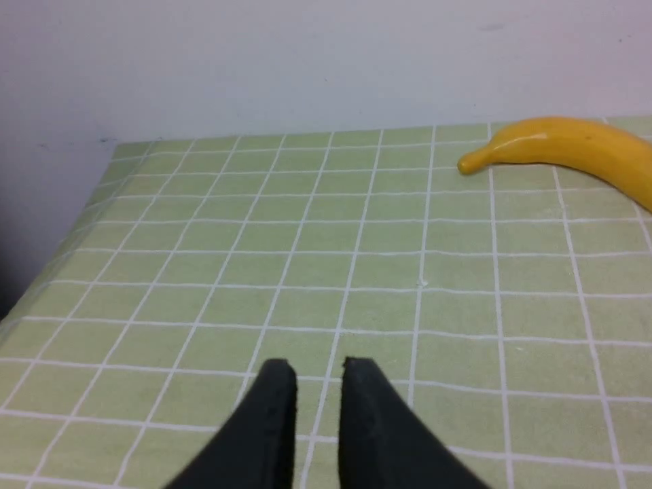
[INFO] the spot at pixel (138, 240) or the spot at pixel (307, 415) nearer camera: The spot at pixel (307, 415)
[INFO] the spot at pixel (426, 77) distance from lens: 0.523 m
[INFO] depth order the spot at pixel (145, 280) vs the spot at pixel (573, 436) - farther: The spot at pixel (145, 280)
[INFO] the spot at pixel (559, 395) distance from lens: 0.296 m
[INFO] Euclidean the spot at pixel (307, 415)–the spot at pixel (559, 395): 0.121 m
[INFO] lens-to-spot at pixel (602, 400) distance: 0.291 m
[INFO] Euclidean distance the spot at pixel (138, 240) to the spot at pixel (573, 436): 0.316 m
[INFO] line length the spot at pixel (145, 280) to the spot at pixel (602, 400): 0.282 m
